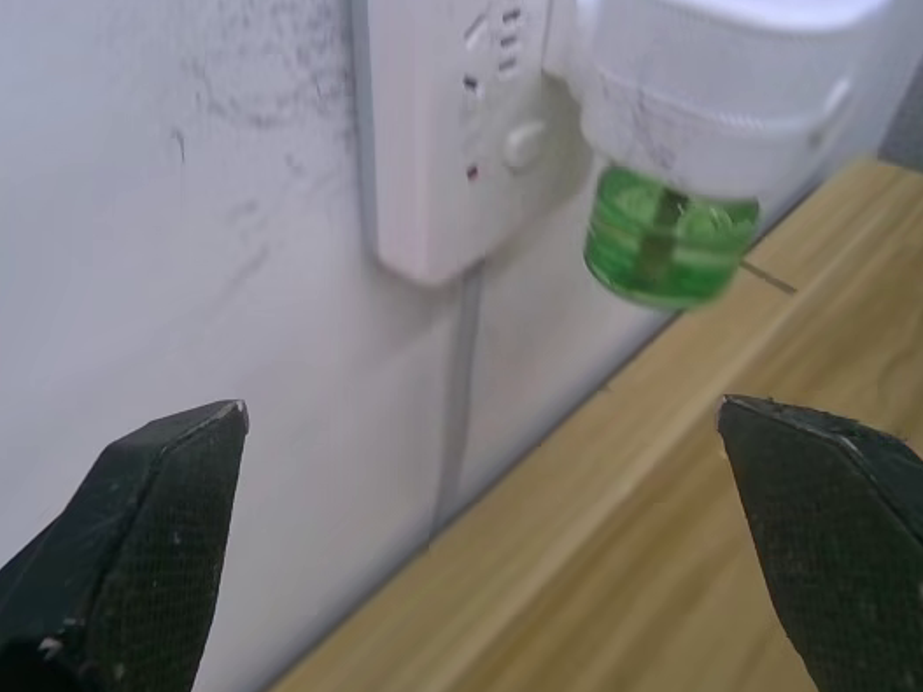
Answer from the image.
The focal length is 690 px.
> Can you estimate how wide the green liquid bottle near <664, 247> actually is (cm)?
Around 4.4 cm
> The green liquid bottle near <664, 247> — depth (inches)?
Around 7.4 in
